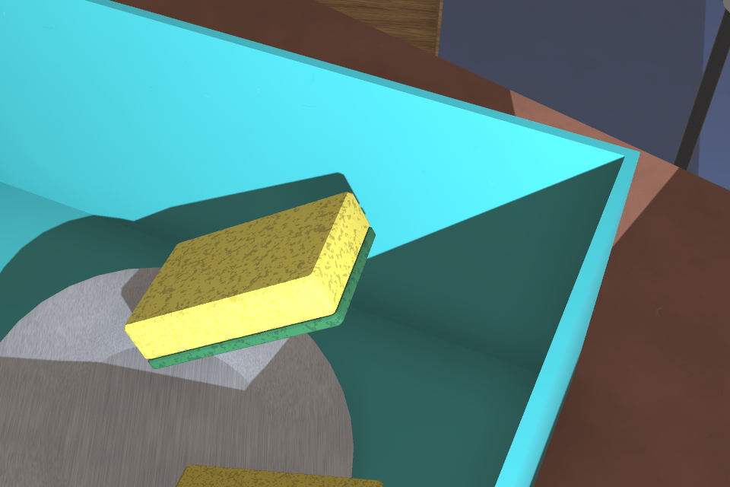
Taking the sponge at (254,283) as the closer one, how much farther is the point at (33,177)? Report lengths in centimeters. Just the number.
18.7
Taking the point at (509,256) as the closer one, how much farther is the point at (62,209)? Report lengths in centimeters. Just the number.
13.4
Work out how far the point at (509,263) is from the camera's viewpoint. Report lengths in centimeters. Just the number.
50.2
